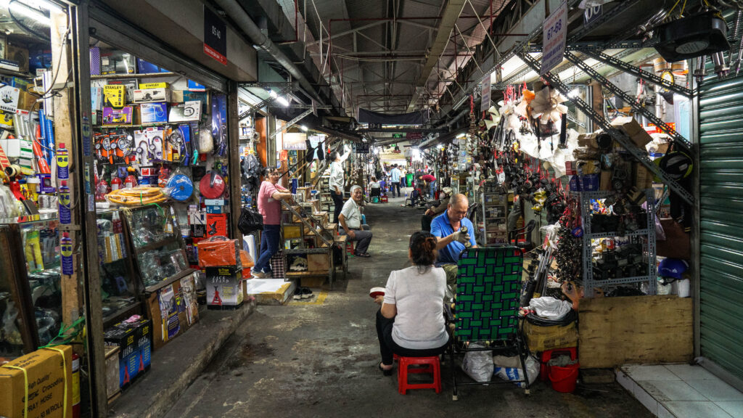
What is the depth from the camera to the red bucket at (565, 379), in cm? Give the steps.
Edges: (548, 374), (578, 374)
Actual span across the line of sight ≈ 25.5 cm
Span in the image = 578 - 548 = 30 px
Focal length ≈ 440 px
Distance = focal length × actual span / span in the image = 440 × 25.5 / 30 = 374.0 cm
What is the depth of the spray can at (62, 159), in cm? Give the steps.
Edges: (62, 142), (63, 179)
Actual span across the line of sight ≈ 24.5 cm
Span in the image = √((63 - 62)² + (179 - 142)²) = 37 px
Distance = focal length × actual span / span in the image = 440 × 24.5 / 37 = 291.4 cm
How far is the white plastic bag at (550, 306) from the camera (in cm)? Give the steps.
Edges: (530, 301), (570, 311)
Actual span across the line of sight ≈ 37.0 cm
Span in the image = √((570 - 530)² + (311 - 301)²) = 41 px
Distance = focal length × actual span / span in the image = 440 × 37.0 / 41 = 397.1 cm
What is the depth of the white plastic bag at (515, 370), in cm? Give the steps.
Edges: (494, 371), (539, 371)
Actual span across the line of sight ≈ 39.1 cm
Span in the image = 539 - 494 = 45 px
Distance = focal length × actual span / span in the image = 440 × 39.1 / 45 = 382.3 cm
